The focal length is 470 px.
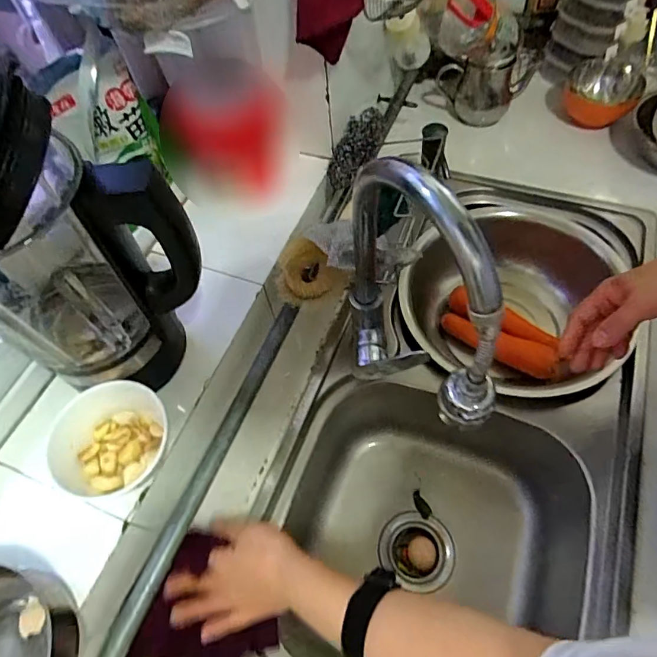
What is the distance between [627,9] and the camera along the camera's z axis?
2.429ft

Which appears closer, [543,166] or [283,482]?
[283,482]

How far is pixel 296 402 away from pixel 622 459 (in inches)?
15.15

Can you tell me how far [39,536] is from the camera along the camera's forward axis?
571mm

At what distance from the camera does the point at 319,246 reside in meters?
0.571

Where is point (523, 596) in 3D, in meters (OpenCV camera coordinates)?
(0.248, 0.342, 0.590)

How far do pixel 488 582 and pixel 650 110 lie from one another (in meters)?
0.782

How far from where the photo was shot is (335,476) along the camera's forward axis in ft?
2.370

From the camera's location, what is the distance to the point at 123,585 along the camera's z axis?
44.7cm

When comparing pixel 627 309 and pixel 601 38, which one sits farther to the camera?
pixel 601 38

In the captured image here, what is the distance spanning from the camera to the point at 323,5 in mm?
489

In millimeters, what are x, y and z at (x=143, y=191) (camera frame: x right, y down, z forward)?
(-131, -97, 333)

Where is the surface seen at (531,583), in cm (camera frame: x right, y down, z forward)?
(26.0, 32.7, 59.5)

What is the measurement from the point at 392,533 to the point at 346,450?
139 millimetres

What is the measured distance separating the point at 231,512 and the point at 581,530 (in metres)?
0.452

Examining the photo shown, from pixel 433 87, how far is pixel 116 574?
0.936m

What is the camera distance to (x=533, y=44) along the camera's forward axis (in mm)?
900

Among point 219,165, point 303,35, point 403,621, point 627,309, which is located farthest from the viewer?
point 219,165

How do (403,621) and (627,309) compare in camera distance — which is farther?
(627,309)

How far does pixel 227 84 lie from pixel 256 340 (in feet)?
1.052

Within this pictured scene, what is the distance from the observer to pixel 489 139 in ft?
3.069

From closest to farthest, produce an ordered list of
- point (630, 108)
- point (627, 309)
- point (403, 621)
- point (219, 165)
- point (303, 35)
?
point (403, 621)
point (627, 309)
point (303, 35)
point (219, 165)
point (630, 108)

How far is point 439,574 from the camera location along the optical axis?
652 mm
